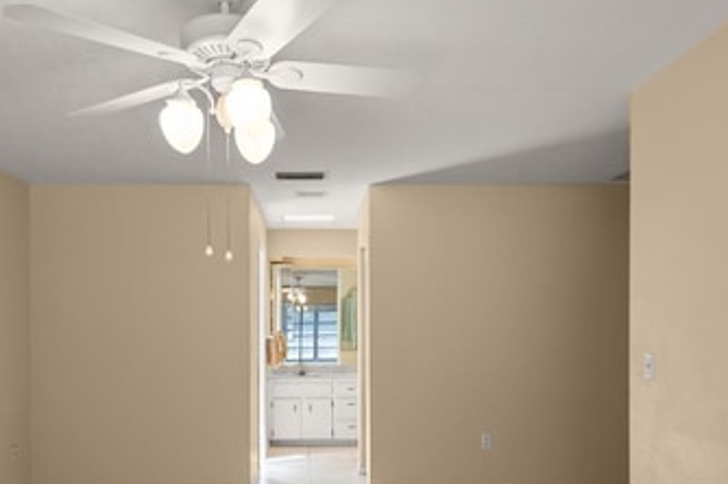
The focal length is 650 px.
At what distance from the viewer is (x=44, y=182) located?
188 inches

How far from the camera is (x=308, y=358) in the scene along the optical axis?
776 centimetres

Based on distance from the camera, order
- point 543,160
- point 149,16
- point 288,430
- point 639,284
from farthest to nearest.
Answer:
point 288,430, point 543,160, point 639,284, point 149,16

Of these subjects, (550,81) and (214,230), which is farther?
(214,230)

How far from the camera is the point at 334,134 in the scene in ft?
12.3

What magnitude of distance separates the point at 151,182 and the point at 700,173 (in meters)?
3.60

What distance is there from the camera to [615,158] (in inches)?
174

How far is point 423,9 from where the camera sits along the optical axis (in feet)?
7.78

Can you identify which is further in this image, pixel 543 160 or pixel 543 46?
pixel 543 160

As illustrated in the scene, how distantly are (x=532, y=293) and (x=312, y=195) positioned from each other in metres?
1.91

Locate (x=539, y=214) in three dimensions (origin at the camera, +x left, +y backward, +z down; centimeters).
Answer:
(-133, -517, -18)

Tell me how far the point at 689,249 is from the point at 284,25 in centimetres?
188

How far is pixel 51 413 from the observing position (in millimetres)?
4652

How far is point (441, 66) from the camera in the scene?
2866mm

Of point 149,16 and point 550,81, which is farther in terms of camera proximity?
point 550,81

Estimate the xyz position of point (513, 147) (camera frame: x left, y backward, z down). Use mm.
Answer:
(-892, -4148, -550)

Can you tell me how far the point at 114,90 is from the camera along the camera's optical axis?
2969mm

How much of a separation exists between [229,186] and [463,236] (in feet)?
5.96

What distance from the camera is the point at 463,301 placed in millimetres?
5072

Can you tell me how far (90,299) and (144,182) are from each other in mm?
972

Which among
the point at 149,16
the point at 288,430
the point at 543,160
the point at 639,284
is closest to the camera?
the point at 149,16

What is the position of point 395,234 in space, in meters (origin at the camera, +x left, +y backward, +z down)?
(-0.23, -5.09, -0.04)

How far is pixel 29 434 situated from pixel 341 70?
405 centimetres
